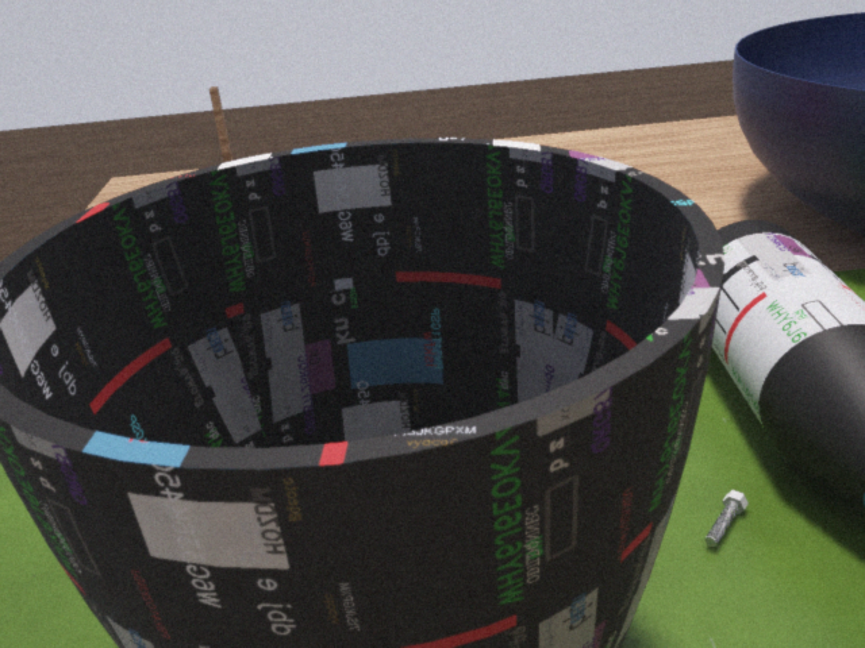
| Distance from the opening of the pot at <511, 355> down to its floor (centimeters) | 12 |
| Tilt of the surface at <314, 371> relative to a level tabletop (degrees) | 80 |
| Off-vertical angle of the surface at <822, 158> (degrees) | 17 |
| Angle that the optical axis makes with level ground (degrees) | 29 |
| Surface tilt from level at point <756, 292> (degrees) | 38 |
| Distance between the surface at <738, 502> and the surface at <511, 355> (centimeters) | 9 |
